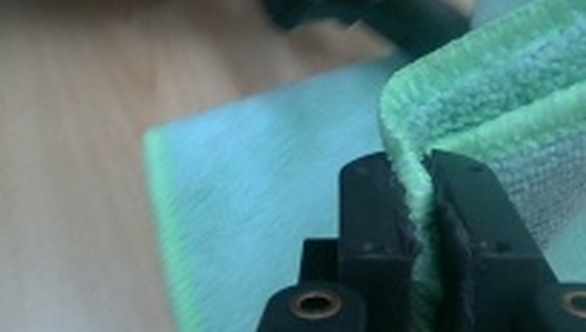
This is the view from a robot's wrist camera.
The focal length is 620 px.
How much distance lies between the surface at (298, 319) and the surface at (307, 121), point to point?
Approximately 149 millimetres
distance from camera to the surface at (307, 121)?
Approximately 214 millimetres
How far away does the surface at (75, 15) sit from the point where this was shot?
Approximately 267 millimetres
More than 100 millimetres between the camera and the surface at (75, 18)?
Yes
